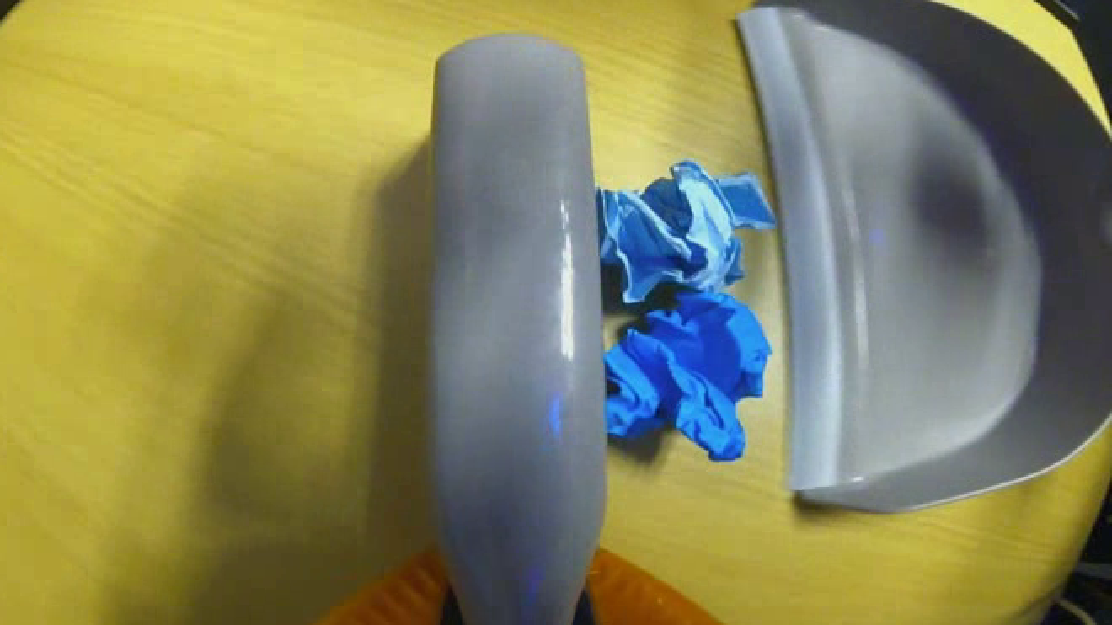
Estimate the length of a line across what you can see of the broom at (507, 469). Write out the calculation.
Real size ≈ 3.5 cm
Endpoints: (430, 469), (605, 469)
Size in pixels = 605 − 430 = 175 px
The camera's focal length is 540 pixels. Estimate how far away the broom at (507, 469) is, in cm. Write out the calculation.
Depth = focal length × real size / size in pixels = 540 × 3.5 / 175 = 10.8 cm
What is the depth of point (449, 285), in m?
0.109
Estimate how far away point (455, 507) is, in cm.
9.9
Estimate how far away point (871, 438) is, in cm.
15.7
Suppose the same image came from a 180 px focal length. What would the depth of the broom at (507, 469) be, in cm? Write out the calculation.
Depth = focal length × real size / size in pixels = 180 × 3.5 / 175 = 3.6 cm
